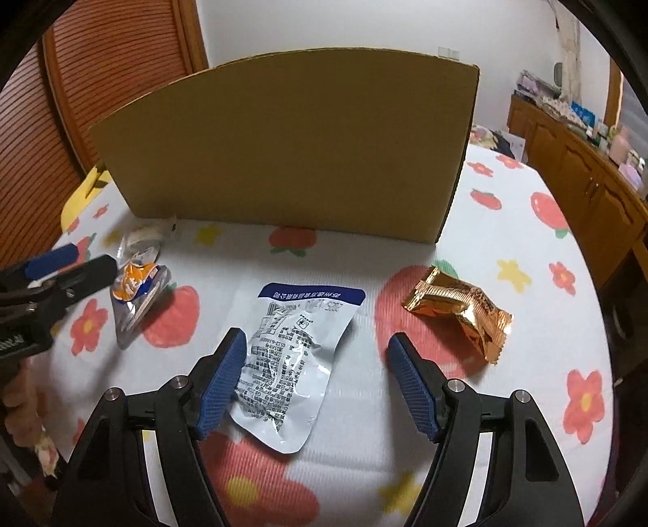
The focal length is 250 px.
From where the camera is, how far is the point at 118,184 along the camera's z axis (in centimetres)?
18.5

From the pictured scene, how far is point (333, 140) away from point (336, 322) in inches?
3.71

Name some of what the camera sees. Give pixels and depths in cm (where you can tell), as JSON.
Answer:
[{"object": "clear-wrapped snack", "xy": [146, 235]}, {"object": "blue band", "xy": [313, 293]}, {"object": "gold packet", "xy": [457, 312], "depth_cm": 11.2}, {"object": "open cardboard box", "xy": [291, 150], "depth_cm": 13.0}, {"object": "wooden sideboard", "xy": [567, 154]}]

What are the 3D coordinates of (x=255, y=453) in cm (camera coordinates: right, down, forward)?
(-2.9, 8.7, 9.1)

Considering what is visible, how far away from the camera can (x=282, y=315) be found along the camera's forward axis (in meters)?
0.124

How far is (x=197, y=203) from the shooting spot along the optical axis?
185 mm

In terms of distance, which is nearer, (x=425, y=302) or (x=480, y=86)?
(x=425, y=302)

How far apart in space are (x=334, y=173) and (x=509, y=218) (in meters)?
0.173

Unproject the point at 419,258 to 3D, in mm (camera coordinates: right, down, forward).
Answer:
(69, -7, 158)

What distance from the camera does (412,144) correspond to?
0.110m

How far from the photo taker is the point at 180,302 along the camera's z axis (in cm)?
15.0

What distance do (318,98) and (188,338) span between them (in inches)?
5.96

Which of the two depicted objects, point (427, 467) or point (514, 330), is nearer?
point (427, 467)

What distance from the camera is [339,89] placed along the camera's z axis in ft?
0.315

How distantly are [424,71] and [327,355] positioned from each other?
0.456 feet

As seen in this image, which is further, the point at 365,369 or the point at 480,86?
the point at 480,86

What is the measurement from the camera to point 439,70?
0.246 feet

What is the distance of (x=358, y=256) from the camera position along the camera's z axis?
0.163 metres
